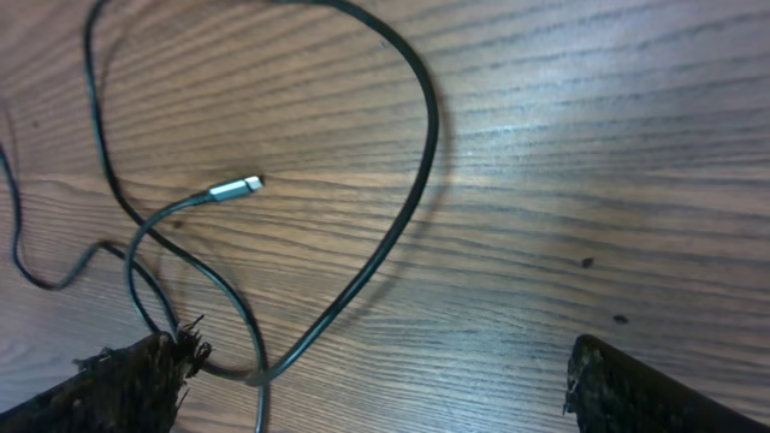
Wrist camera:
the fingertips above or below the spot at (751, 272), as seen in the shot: below
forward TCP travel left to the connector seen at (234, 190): 0.133 m
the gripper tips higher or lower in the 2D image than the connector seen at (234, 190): lower
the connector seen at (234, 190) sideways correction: 0.084 m to the left
